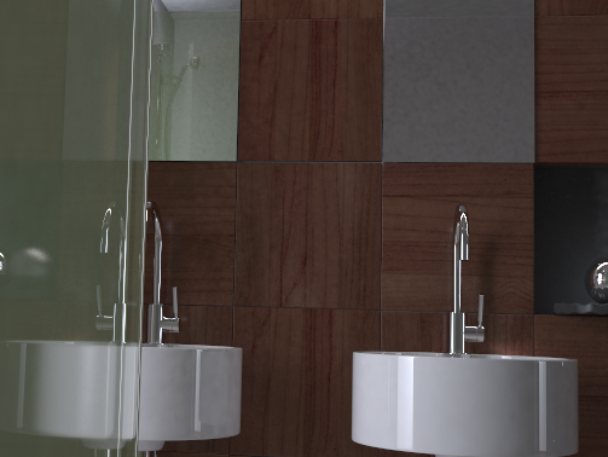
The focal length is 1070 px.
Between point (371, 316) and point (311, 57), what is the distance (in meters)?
0.58

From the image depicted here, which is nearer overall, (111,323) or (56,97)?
(56,97)

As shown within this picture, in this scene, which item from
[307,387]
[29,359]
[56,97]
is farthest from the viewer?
[307,387]

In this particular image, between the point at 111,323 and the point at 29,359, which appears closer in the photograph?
the point at 29,359

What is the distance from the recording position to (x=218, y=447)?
2.30m

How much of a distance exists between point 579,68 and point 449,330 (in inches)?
24.7

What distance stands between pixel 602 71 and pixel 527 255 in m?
0.42

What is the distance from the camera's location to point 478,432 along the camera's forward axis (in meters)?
1.87

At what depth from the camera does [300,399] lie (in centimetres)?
230

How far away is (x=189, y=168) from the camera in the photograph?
2.37 metres

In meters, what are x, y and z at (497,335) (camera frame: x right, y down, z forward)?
(0.40, 0.22, 2.29)

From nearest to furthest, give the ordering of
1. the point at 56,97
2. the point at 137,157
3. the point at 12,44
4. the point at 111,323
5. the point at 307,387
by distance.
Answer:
the point at 12,44, the point at 56,97, the point at 111,323, the point at 137,157, the point at 307,387

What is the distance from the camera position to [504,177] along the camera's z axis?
232cm

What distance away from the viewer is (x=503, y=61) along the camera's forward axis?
234 cm

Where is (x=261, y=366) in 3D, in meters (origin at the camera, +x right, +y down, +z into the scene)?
(-0.09, 0.30, 2.32)

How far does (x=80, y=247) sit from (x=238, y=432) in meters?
1.48

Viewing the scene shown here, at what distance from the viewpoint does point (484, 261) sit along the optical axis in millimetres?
2306

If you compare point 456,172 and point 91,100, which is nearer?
point 91,100

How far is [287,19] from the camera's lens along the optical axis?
2387mm

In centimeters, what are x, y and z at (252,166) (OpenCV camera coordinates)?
(-11, -14, 236)

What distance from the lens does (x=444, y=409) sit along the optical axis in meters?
1.88

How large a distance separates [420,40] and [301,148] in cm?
35

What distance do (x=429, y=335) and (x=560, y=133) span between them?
1.67 feet
